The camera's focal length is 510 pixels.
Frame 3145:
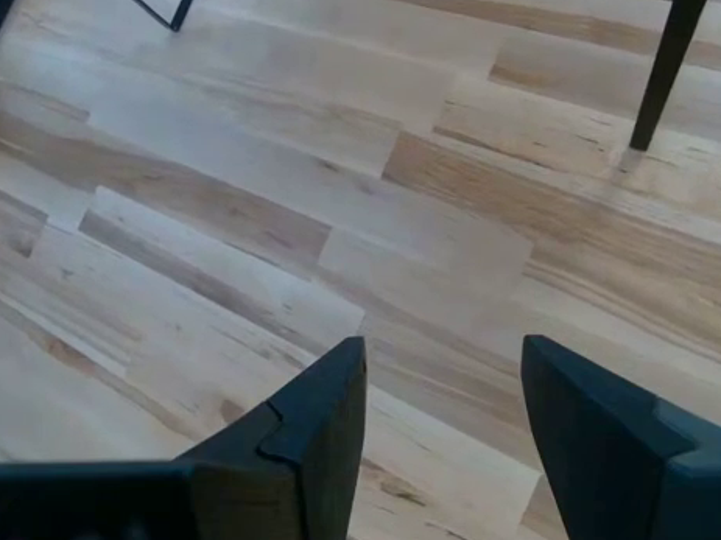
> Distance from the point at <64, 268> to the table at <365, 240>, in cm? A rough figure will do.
About 28 cm
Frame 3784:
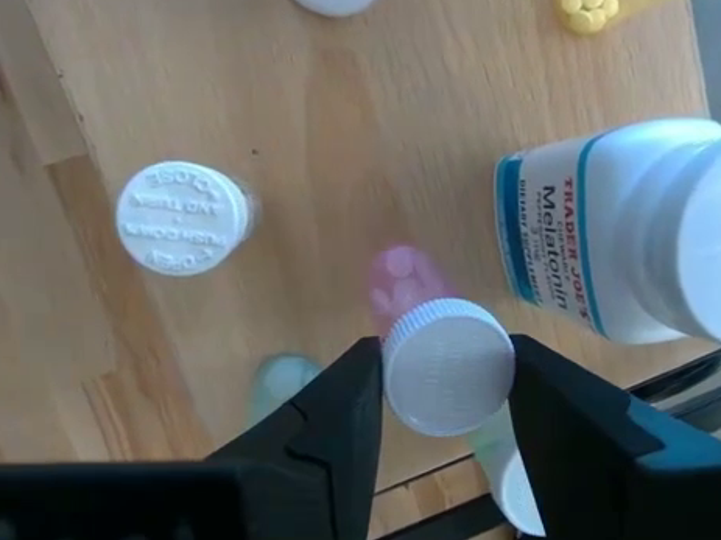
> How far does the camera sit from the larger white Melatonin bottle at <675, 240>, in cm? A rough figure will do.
About 8 cm
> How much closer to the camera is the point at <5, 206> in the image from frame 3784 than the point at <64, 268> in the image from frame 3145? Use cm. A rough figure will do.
18 cm
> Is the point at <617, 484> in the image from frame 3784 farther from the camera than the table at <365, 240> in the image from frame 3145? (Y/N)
N
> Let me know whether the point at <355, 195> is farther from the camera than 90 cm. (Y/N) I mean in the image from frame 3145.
N
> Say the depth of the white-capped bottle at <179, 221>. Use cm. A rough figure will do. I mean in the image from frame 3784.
About 8 cm
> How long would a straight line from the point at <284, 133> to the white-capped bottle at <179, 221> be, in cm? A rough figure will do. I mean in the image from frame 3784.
About 8 cm
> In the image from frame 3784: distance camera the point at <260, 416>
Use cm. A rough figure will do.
About 16 cm
